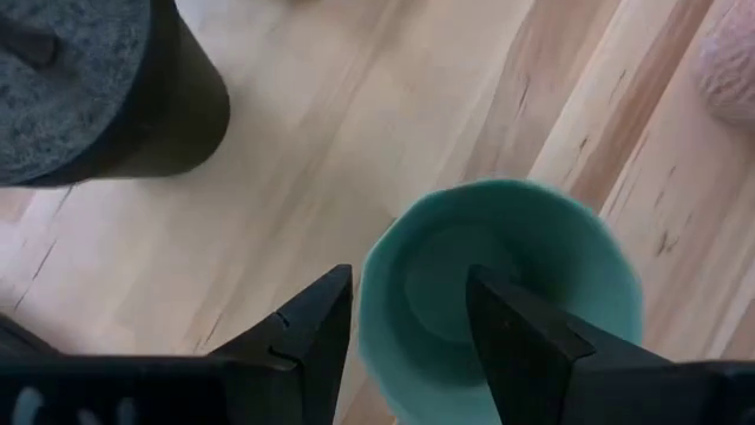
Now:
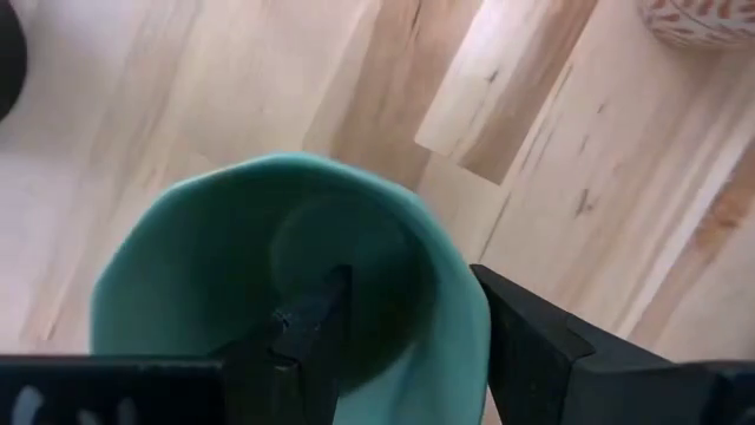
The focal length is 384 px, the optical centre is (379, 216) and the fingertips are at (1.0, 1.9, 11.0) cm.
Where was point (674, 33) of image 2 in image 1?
[731, 112]
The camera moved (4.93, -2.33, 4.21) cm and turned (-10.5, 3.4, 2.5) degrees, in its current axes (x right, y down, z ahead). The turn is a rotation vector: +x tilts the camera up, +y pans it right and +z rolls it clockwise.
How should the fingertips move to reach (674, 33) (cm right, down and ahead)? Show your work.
In image 1: (731, 112)
Lens distortion: small
Corrected for the turn = (731, 112) rotated by (10.5, -3.4, -2.5) degrees = (708, 24)
Parallax in x = 708 − 674 = 34 px
Pixels from centre = 708 − 379 = 329 px
Depth = (focal length × move right − pixels from centre × move ahead) / parallax = (384 × 4.93 − 329 × 4.21) / 34 = (1893.12 − 1385.09) / 34 = 508.03 / 34 = 14.9 cm
Right of the camera = (x − centre x) × depth / focal length = (674 − 379) × 14.9 / 384 = 11.4 cm
Down from the camera = (y − centre y) × depth / focal length = (33 − 216) × 14.9 / 384 = -7.1 cm
From the fingertips = (right, down, depth) − fingertips = (11.4, -7.1, 14.9) − (1.0, 1.9, 11.0) = (10.4, -9.0, 3.9) cm
Between the fingers? no
